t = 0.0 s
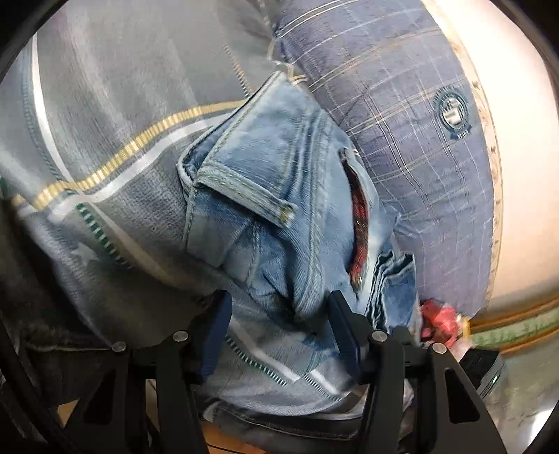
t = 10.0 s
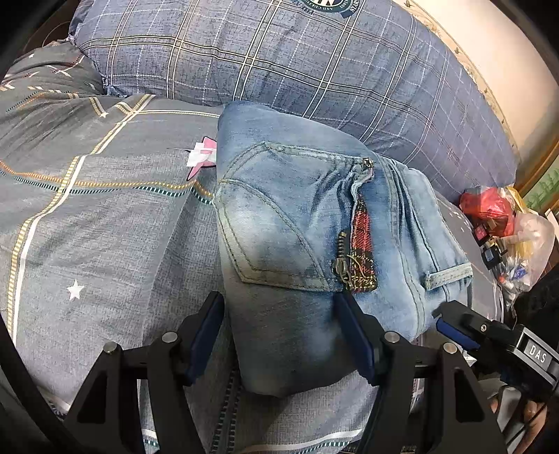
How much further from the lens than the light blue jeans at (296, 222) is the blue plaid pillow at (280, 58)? 170 mm.
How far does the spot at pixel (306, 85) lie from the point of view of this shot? 341 mm.
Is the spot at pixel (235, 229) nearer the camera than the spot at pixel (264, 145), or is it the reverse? The spot at pixel (235, 229).
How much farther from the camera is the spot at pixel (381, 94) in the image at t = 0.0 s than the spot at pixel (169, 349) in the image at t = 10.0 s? 297 mm.
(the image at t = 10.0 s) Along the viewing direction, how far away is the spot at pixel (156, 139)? 211 mm.
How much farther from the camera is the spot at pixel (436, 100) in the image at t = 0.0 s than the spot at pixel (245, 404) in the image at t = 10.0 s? 230 mm.
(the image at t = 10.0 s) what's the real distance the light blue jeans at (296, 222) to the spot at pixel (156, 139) 212 mm.
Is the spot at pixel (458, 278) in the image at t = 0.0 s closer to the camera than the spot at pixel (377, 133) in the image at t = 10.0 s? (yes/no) No.
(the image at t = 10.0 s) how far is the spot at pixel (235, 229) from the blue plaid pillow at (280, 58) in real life 379 mm.
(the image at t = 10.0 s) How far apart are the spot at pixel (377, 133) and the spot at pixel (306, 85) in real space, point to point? 208 mm.
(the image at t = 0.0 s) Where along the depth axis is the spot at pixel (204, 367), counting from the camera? 63 mm.
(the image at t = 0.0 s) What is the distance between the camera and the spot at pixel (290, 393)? 135 mm.
